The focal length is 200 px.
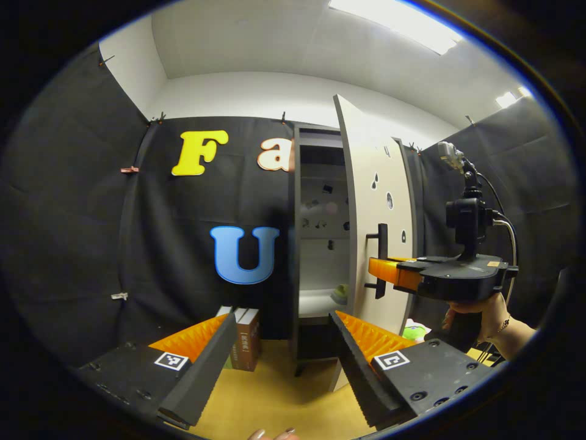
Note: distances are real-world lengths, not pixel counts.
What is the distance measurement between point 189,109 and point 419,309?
235.6 centimetres

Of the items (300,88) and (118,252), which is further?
(300,88)

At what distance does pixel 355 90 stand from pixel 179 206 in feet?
6.569

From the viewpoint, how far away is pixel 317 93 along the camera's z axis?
139.6 cm

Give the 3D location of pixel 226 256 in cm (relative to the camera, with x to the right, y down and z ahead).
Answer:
(-32.2, 20.3, 88.9)

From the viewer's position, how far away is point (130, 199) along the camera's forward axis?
0.763m

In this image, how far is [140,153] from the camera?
0.819 metres

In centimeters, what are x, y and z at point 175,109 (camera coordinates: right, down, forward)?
(-89.7, -99.7, 108.7)

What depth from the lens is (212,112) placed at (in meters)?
1.142

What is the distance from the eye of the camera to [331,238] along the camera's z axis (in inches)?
32.49

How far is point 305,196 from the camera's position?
0.837 meters

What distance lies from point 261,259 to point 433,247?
3.776 feet

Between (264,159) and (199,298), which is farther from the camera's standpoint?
(264,159)

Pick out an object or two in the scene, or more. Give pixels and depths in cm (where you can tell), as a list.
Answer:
- wooden table [270, 397]
- tall white cabinet [319, 244]: 81.7 cm

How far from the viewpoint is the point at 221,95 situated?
119.5 cm

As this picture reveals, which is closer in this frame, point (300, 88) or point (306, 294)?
point (306, 294)

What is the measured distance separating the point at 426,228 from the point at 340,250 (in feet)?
2.801

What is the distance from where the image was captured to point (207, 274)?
0.849 m
